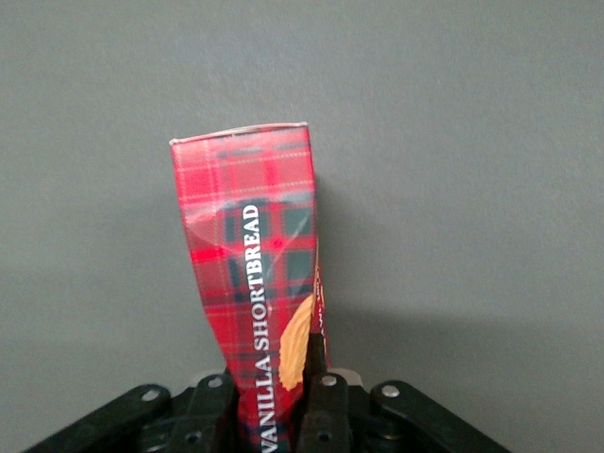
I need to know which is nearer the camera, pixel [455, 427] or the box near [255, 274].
pixel [455, 427]

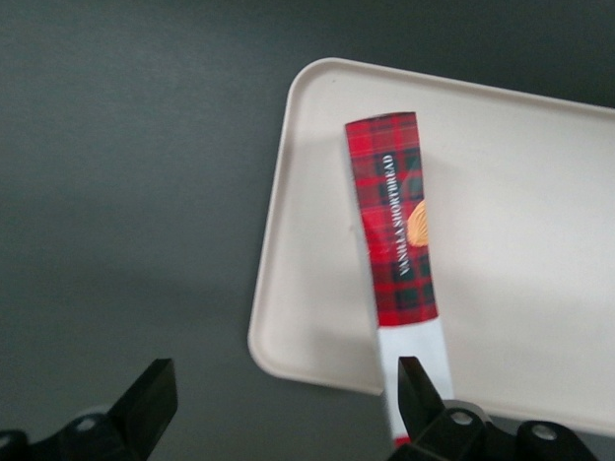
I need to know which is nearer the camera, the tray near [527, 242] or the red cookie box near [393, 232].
the red cookie box

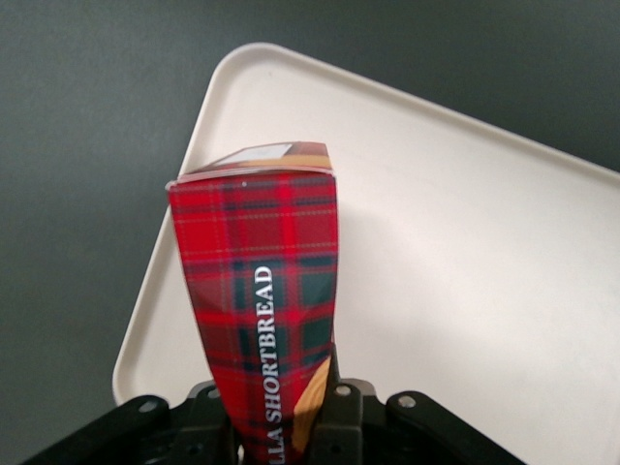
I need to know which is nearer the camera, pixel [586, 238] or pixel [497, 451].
pixel [497, 451]

